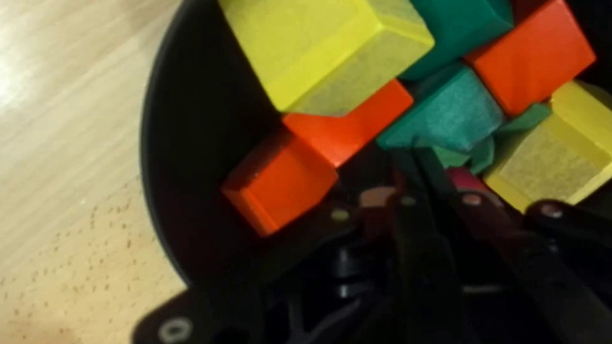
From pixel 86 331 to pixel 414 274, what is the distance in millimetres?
209

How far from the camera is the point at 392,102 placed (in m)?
0.152

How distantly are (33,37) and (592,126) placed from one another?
0.197 meters

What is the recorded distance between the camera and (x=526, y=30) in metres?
0.144

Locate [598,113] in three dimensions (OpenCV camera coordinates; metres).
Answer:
(0.100, -0.020, 0.152)

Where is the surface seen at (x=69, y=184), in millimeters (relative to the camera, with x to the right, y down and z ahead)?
(-98, 5, 203)

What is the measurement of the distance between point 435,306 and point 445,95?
9.1 centimetres

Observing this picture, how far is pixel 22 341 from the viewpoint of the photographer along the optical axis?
9.49 inches

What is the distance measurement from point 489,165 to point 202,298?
4.39 inches

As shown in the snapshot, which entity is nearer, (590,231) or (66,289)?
(590,231)

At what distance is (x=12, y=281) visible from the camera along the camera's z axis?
0.223 metres

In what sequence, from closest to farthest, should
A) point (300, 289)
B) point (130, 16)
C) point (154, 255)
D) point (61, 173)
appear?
point (300, 289) → point (130, 16) → point (61, 173) → point (154, 255)

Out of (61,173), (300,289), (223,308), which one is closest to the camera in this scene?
(223,308)

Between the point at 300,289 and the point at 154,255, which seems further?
the point at 154,255

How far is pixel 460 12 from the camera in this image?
0.458ft

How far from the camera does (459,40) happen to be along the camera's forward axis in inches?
5.70

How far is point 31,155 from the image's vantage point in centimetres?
19.5

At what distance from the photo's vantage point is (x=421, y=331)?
7.2 centimetres

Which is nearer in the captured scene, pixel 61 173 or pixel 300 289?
pixel 300 289

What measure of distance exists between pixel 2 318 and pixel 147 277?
0.232 ft

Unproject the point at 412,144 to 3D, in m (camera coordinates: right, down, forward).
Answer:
(0.037, -0.010, 0.157)

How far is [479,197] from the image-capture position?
0.418ft

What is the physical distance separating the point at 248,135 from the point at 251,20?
0.063 m
